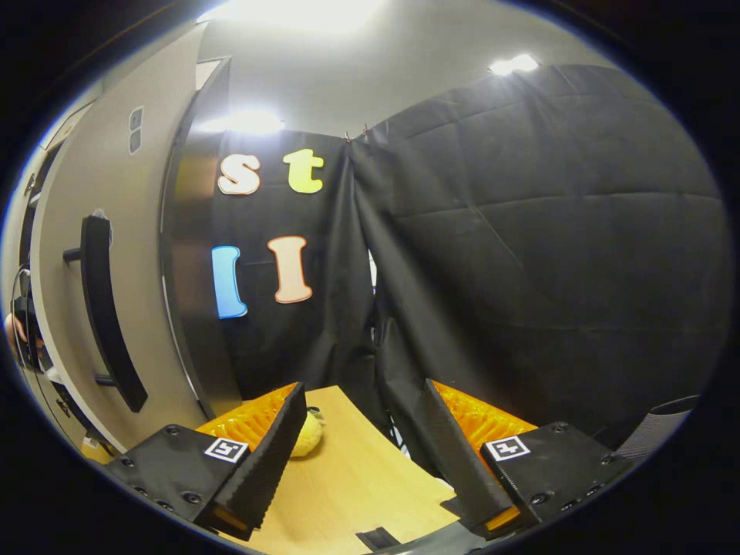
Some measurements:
### How far from the camera would you say the spot at pixel x=334, y=169 is?
114.0 cm

### From the camera's point of view, is the spot at pixel x=482, y=325 more than 200 cm away? (Y/N)
N

### Does the spot at pixel x=346, y=458 fall at a range of less than 27 cm from the camera? (Y/N)
N

### For this image, determine the depth of the spot at pixel x=313, y=379.
106.0 cm

### Depth to the spot at pixel x=522, y=428, please.
7.4 cm

### Which is closest to the camera between the spot at pixel x=240, y=417 and the spot at pixel x=253, y=378?
The spot at pixel x=240, y=417

### Can you estimate how far the spot at pixel x=482, y=325 is from the spot at pixel x=522, y=428?
65.5 cm

